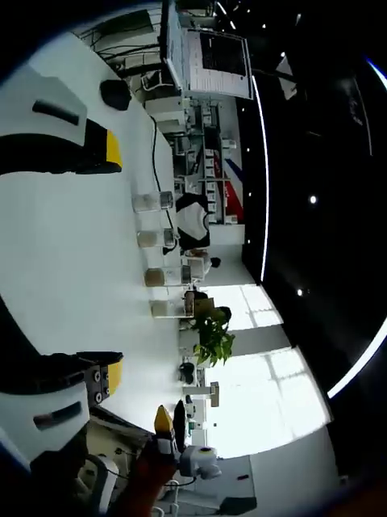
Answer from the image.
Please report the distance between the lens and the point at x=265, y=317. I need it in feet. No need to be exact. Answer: Around 11 ft.
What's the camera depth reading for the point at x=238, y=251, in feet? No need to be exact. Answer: 19 ft or so.
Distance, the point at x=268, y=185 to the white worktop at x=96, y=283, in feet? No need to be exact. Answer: approx 13 ft
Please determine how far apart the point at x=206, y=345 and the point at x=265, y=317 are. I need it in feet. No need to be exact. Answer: roughly 10 ft
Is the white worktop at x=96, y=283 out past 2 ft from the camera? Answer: No.
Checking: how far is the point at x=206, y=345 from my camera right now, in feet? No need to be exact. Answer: 3 ft, roughly.
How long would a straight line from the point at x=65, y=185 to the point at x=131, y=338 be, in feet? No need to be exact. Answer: The distance is about 1 ft.
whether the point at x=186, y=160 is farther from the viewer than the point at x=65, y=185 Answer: Yes.
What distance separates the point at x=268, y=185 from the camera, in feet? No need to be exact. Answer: I'd say 11 ft.
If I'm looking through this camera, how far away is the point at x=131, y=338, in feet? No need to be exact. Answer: It's about 1 ft away.
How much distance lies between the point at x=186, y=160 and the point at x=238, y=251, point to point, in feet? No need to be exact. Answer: Close to 11 ft.
